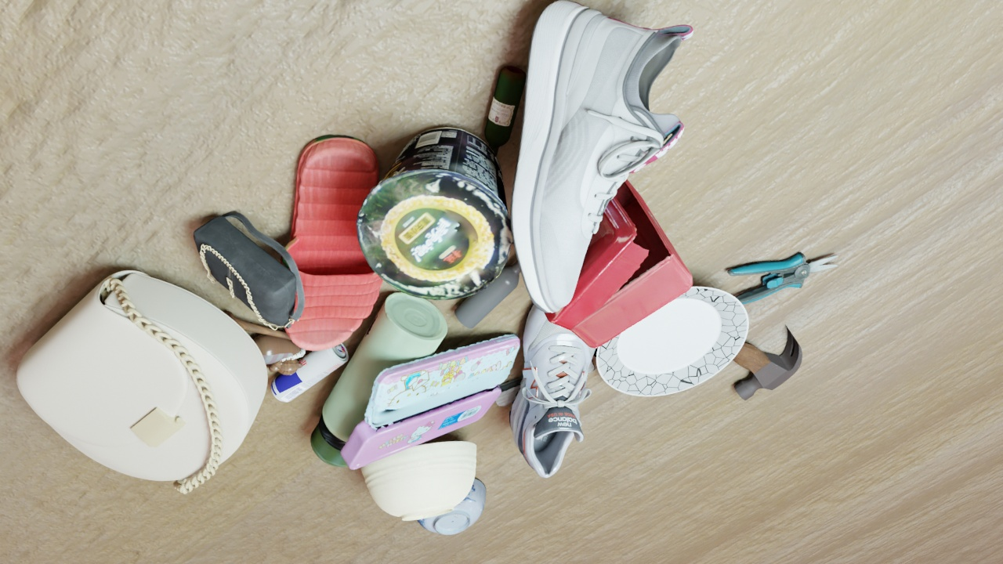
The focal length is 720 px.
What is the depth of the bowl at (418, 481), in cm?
91.6
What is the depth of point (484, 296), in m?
0.782
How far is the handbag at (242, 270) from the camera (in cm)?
68.7
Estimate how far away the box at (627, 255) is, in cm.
71.2
